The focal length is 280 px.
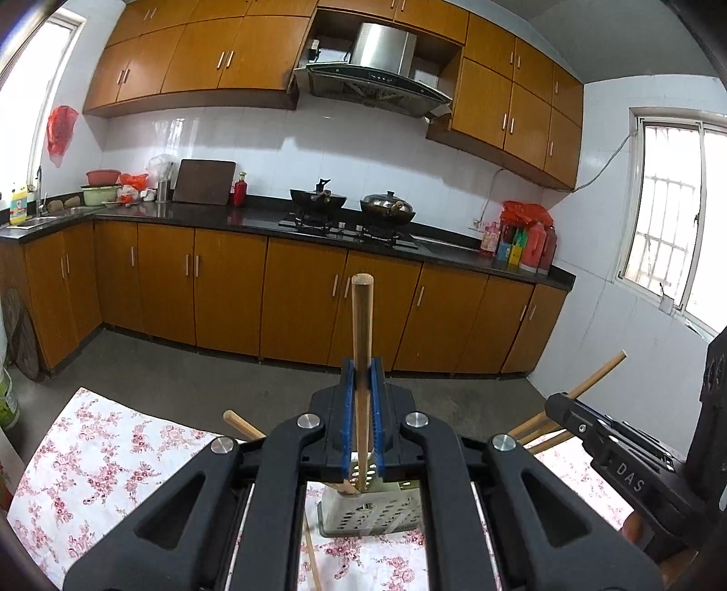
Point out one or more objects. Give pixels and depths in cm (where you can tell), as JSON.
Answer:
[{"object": "white perforated utensil holder", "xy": [370, 516], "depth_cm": 22.4}, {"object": "wooden chopstick", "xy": [362, 328]}, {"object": "floral cloth", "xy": [100, 459]}]

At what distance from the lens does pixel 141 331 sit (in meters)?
1.27

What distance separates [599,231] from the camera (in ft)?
4.35

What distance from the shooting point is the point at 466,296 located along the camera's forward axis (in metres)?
1.46

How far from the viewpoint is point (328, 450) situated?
0.220 feet

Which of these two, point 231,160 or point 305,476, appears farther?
point 231,160

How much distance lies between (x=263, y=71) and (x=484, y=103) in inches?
49.18

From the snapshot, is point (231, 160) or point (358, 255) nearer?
point (358, 255)

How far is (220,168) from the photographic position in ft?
4.88

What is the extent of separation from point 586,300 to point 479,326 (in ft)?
2.65

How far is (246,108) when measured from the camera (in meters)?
1.41

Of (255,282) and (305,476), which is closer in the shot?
(305,476)

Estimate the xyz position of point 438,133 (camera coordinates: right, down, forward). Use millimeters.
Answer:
(466, -1000, 1480)

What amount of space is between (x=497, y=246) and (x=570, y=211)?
0.67m

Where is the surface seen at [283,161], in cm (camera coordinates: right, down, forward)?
(-49.8, -84.8, 157.9)

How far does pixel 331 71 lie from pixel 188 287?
1.30 m

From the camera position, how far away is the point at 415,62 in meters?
1.42

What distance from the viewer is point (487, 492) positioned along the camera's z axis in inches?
2.16
